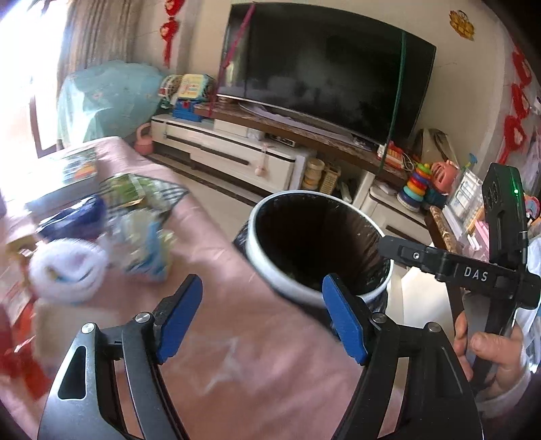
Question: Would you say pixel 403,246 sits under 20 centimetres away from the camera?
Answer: yes

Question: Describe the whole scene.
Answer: A pink-covered surface in a home has crumpled wrappers and packets piled on its left side, with a round black and white bin next to it. Behind are a large dark TV and a long cabinet with toys and other items on it. A black gripper reaches in from the bottom, and a person's hand holds a black handle on the right.

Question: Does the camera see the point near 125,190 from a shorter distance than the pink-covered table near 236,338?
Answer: no

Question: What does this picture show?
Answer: A black two-fingered gripper is held over a pink surface with crumpled wrappers on it, near a round bin and a TV in a home.

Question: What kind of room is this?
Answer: A living room

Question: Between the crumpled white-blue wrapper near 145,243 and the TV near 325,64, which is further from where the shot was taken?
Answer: Checking the TV near 325,64 against the crumpled white-blue wrapper near 145,243, the farther from the camera turns out to be the TV.

